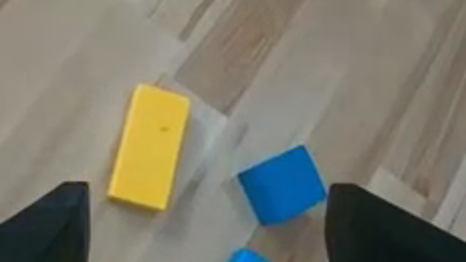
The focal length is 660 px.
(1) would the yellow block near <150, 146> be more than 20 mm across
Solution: Yes
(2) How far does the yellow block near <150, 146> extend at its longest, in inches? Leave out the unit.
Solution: 2.4
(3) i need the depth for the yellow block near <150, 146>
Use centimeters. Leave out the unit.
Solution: 33.2
